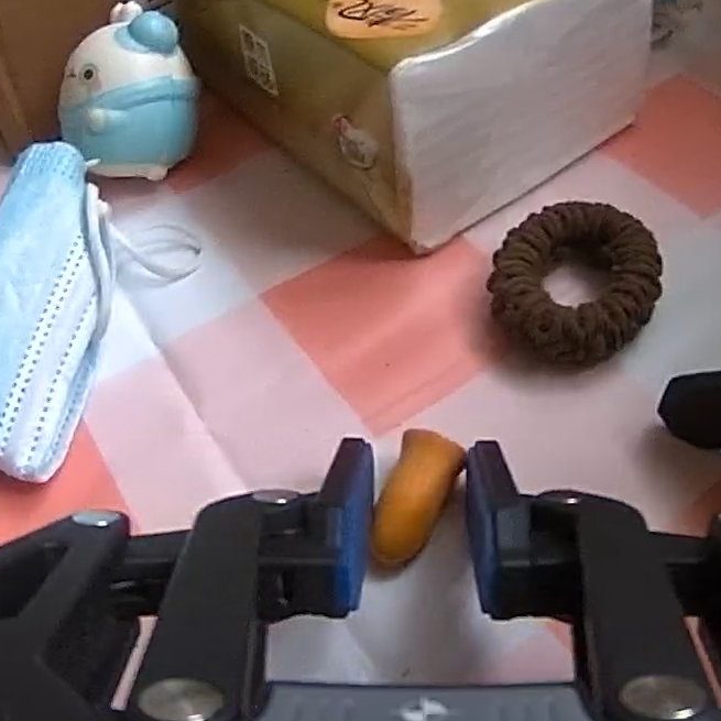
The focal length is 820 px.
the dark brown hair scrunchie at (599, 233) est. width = 4.0 cm.
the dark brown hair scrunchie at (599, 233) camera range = 20.5 cm.
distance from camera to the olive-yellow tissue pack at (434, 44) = 18.7 cm.
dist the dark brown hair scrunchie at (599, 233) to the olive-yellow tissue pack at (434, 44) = 6.3 cm.
